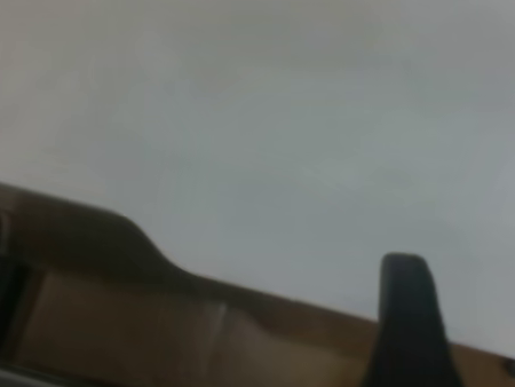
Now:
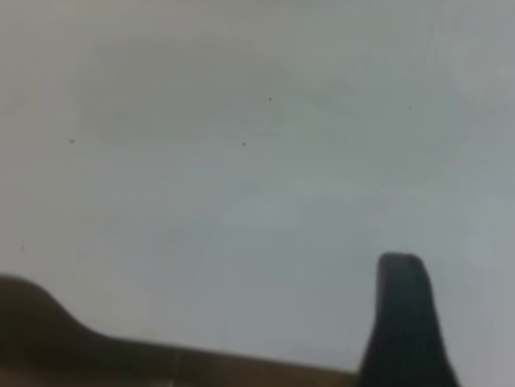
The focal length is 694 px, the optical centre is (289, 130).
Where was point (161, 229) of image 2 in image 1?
[248, 179]
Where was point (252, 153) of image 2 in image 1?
[337, 115]
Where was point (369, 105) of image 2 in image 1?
[455, 77]
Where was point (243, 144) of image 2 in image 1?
[329, 105]
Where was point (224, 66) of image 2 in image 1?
[317, 27]
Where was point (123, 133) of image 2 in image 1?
[217, 84]
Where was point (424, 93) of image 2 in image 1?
[512, 69]
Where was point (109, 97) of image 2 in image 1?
[206, 49]
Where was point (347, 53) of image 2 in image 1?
[439, 22]
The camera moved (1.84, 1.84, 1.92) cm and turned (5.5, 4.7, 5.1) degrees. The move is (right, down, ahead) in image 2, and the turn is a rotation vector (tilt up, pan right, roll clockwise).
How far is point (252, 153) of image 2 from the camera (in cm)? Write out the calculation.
Match in image 1: (337, 115)
Lens distortion: small
Corrected for the turn = (337, 115) rotated by (-5.5, -4.7, -5.1) degrees = (282, 180)
Parallax in x = 282 − 252 = 30 px
Pixels from centre = 282 − 289 = -7 px
Depth = (focal length × move right − pixels from centre × move ahead) / parallax = (694 × 1.84 − (-7) × 1.92) / 30 = (1276.96 − (-13.44)) / 30 = 1290.4 / 30 = 43.0 cm
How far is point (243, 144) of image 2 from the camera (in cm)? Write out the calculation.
Match in image 1: (329, 105)
Lens distortion: small
Corrected for the turn = (329, 105) rotated by (-5.5, -4.7, -5.1) degrees = (273, 171)
Parallax in x = 273 − 243 = 30 px
Pixels from centre = 273 − 289 = -16 px
Depth = (focal length × move right − pixels from centre × move ahead) / parallax = (694 × 1.84 − (-16) × 1.92) / 30 = (1276.96 − (-30.72)) / 30 = 1307.68 / 30 = 43.6 cm
